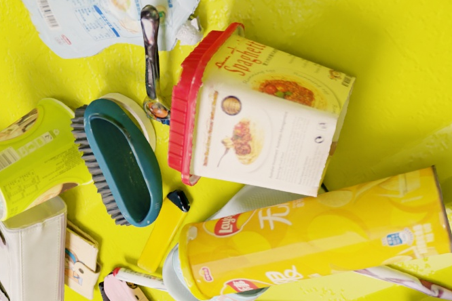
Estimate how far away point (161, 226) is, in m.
0.716
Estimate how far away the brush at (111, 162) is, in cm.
64.1
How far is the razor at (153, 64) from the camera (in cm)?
57.3
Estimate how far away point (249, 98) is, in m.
0.446
